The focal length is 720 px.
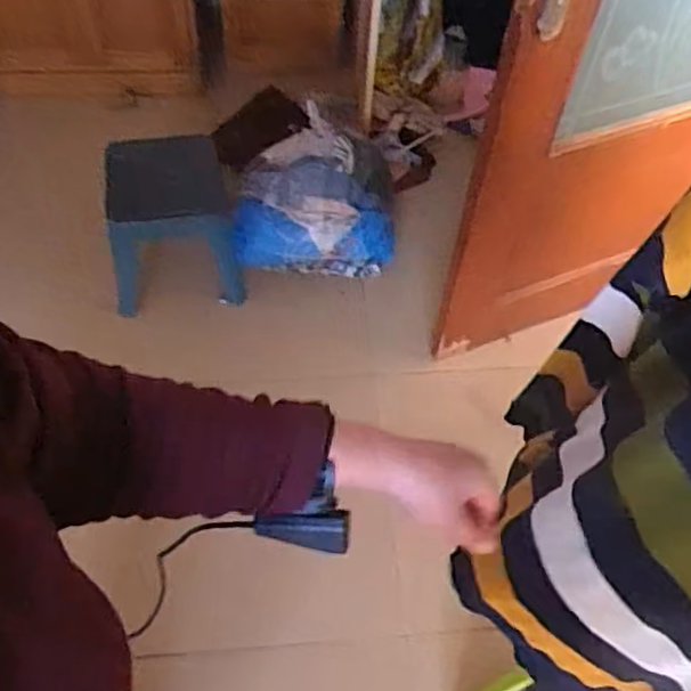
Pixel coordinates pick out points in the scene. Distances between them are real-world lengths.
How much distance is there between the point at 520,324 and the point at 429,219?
23.50 inches

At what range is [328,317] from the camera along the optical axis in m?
1.869

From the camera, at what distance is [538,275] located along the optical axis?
5.621ft

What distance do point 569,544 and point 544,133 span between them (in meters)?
0.946

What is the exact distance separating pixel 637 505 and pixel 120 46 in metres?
2.079

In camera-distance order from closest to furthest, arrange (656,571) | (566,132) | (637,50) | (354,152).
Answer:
1. (656,571)
2. (637,50)
3. (566,132)
4. (354,152)

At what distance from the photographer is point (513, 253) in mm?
1661

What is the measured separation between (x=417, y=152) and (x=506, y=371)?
754 mm

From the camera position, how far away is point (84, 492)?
18.77 inches

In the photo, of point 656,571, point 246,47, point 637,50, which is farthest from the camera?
point 246,47

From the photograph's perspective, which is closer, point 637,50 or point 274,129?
point 637,50

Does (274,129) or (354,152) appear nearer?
(354,152)

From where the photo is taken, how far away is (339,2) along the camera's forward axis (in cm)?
212.8

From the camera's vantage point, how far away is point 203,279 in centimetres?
178.5

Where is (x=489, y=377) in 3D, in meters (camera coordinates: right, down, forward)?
(0.361, 0.081, 1.808)

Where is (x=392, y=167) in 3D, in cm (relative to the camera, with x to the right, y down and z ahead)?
(14.0, -52.8, 213.6)

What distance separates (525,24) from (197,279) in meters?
0.997

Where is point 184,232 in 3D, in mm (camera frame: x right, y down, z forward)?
(-376, -265, 1683)

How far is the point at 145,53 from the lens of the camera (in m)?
2.116

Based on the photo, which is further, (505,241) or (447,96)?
(447,96)

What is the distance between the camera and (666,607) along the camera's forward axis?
18.61 inches

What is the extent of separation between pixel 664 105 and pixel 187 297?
1160 millimetres

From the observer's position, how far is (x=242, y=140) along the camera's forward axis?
2.107 metres
